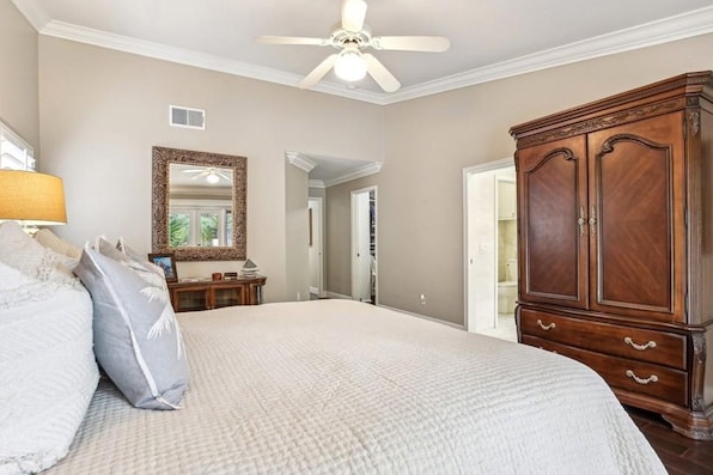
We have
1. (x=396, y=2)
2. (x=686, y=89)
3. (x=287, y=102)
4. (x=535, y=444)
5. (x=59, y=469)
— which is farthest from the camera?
(x=287, y=102)

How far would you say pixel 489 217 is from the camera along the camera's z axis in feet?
15.0

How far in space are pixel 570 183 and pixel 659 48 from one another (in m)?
1.37

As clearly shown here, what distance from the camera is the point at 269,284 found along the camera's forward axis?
4157 mm

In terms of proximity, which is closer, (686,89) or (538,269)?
(686,89)

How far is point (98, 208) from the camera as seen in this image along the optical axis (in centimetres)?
333

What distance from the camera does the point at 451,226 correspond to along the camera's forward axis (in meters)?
4.34

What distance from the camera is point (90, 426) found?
0.80m

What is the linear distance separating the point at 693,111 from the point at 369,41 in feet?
6.40

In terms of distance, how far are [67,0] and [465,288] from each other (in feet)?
14.1

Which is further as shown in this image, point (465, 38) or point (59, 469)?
point (465, 38)

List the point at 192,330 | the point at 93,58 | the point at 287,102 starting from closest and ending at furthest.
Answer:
the point at 192,330 < the point at 93,58 < the point at 287,102

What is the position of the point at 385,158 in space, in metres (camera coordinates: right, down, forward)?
(0.39, -1.06, 5.07)

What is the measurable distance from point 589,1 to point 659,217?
1.65 metres

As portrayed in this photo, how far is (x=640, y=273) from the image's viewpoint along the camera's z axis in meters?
2.35

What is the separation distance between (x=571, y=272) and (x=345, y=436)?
247 centimetres

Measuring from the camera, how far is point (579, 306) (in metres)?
2.64

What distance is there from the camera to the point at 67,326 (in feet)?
2.49

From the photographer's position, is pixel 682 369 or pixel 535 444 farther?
pixel 682 369

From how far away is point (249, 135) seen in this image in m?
4.07

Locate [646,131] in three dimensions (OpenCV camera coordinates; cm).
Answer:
(177, -65, 233)

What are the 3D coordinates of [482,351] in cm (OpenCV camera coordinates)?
(44, 40, 133)

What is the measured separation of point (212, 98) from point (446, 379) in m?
3.76
